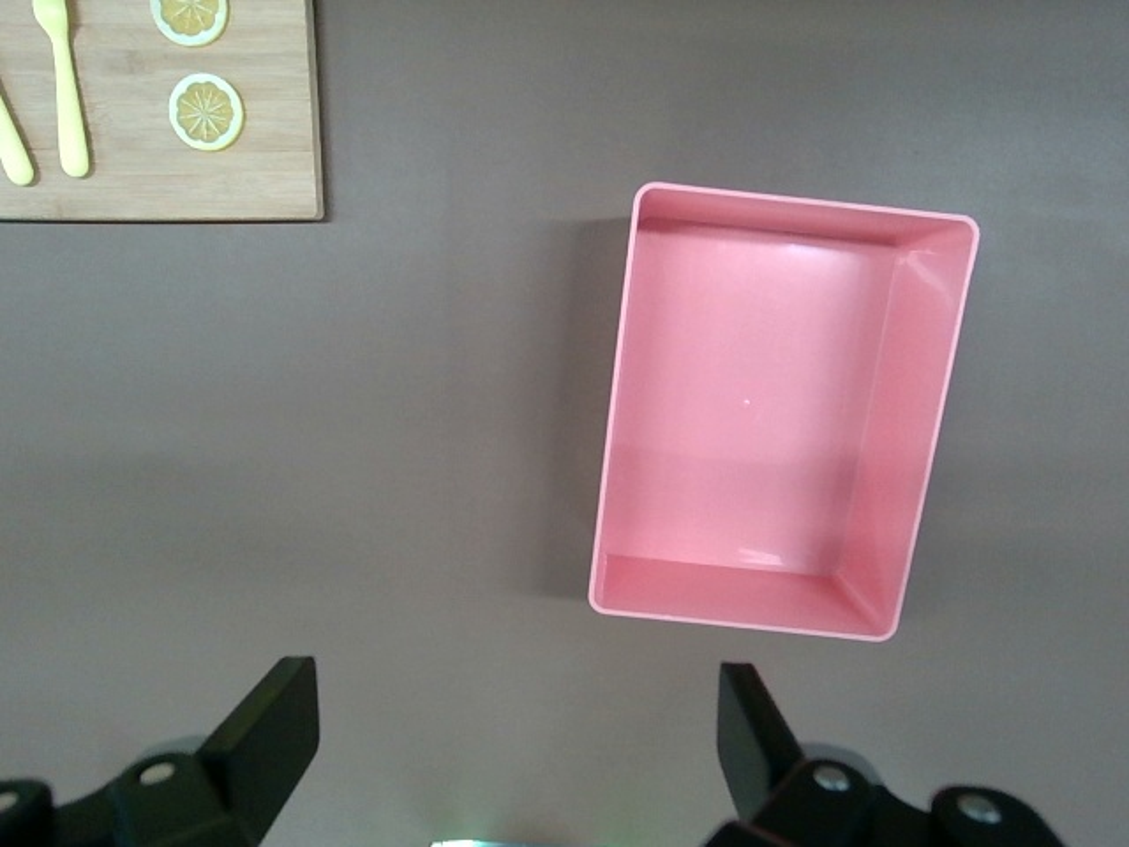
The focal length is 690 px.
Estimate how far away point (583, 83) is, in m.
0.55
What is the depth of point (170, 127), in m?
0.55
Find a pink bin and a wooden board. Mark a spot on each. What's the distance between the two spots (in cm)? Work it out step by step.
Pink bin: pixel (909, 404), depth ≈ 53.1 cm
Wooden board: pixel (265, 177), depth ≈ 56.0 cm
Gap in the image plane ≈ 55.0 cm
Depth gap = 56.0 - 53.1 = 2.9 cm
Total distance = √(gap in the image plane² + depth gap²) = √(55.0² + 2.9²) = 55.1 cm
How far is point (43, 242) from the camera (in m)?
0.59
